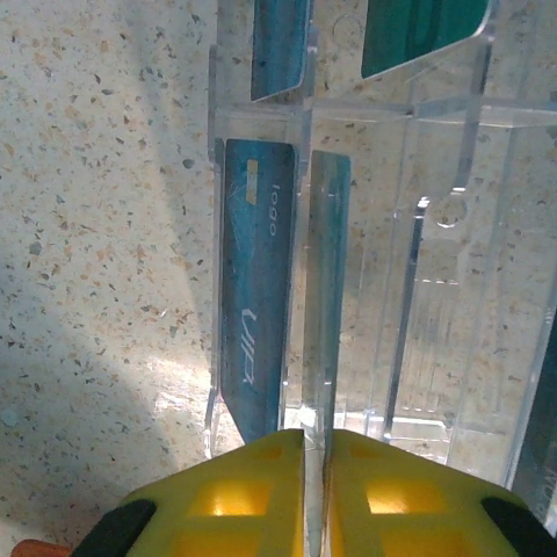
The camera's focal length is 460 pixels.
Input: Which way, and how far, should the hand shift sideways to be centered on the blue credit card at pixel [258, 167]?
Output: It comes to 1.4 cm left.
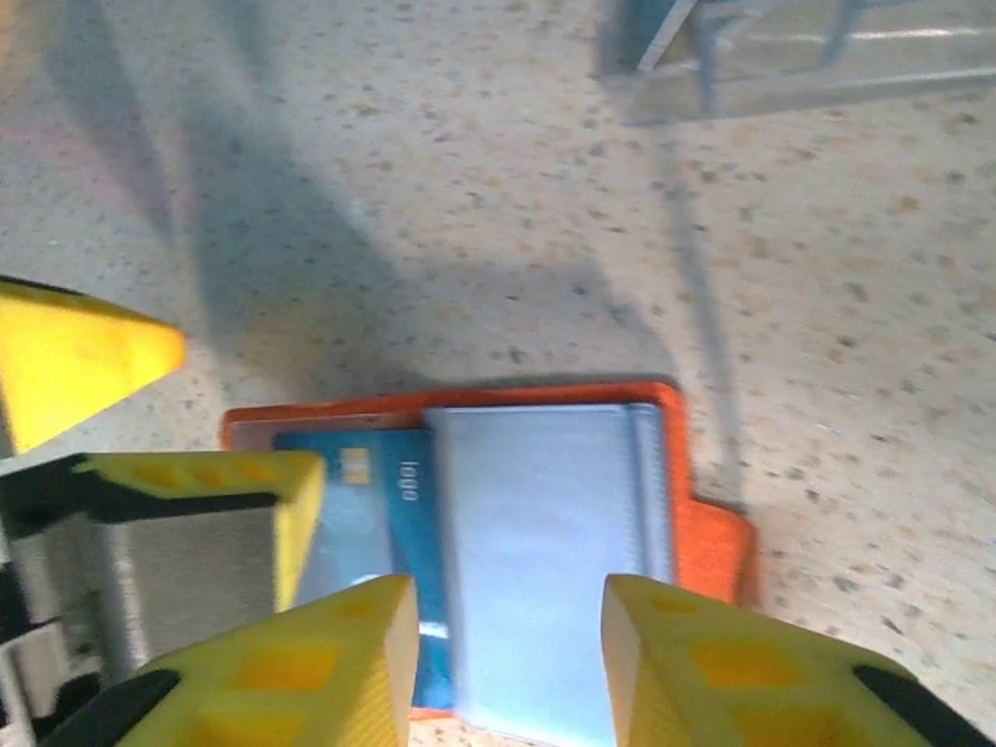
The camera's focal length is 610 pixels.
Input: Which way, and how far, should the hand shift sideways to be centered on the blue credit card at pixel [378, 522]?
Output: It comes to 3.8 cm left.
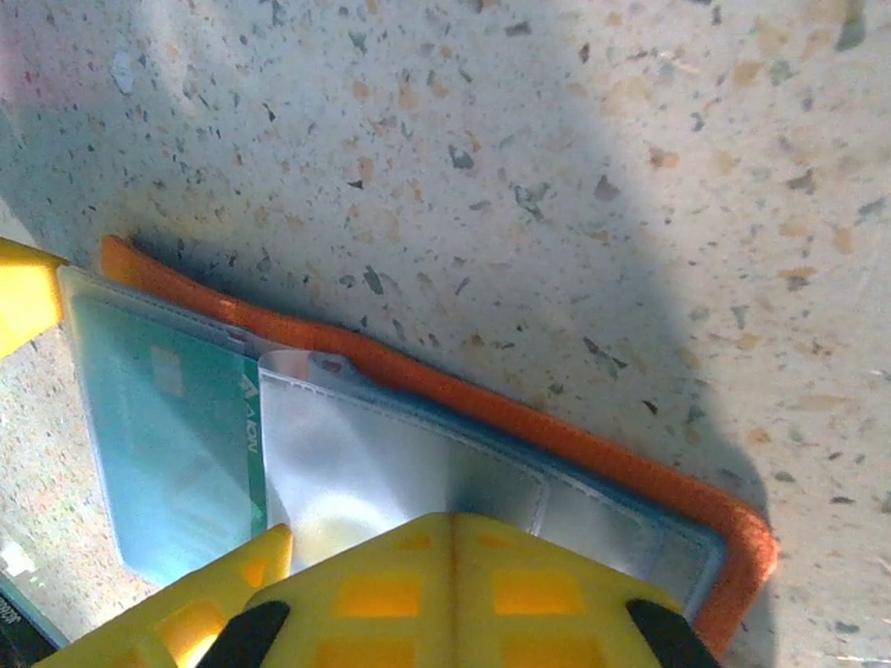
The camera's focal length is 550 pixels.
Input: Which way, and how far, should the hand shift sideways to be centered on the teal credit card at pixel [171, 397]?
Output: It comes to 6.2 cm left.
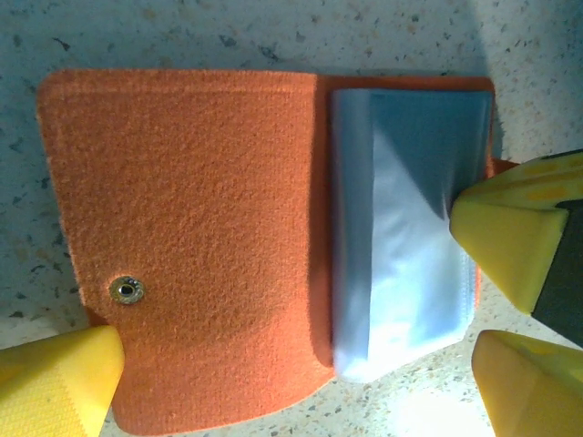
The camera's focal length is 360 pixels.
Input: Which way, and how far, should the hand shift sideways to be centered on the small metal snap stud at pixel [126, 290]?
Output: It comes to 4.3 cm left.
